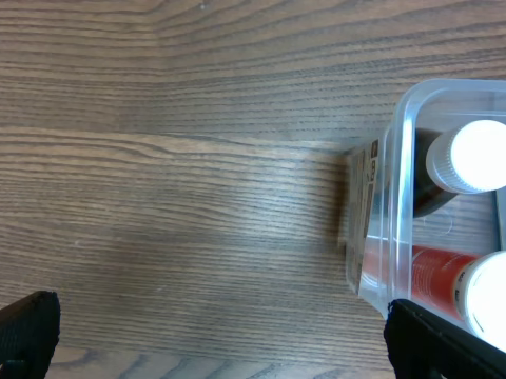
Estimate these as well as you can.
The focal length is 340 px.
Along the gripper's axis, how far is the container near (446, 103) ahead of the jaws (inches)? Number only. 3.8
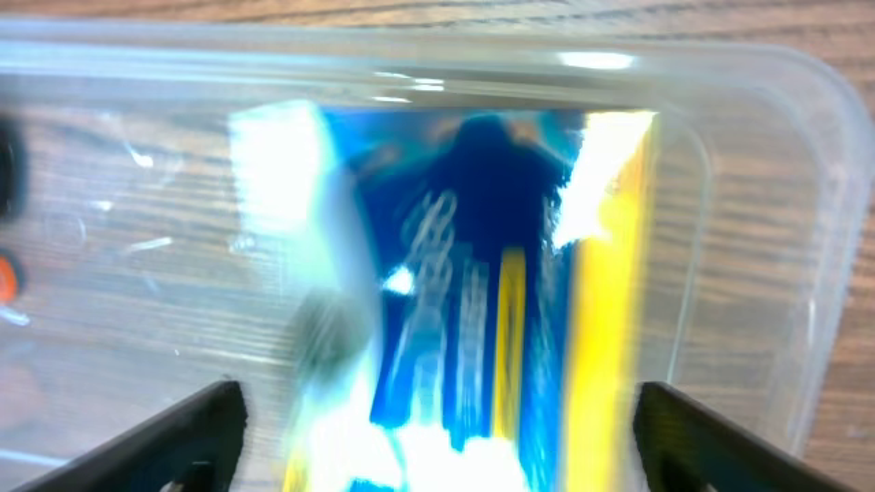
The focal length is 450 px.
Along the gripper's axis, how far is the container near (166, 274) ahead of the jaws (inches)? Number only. 4.1
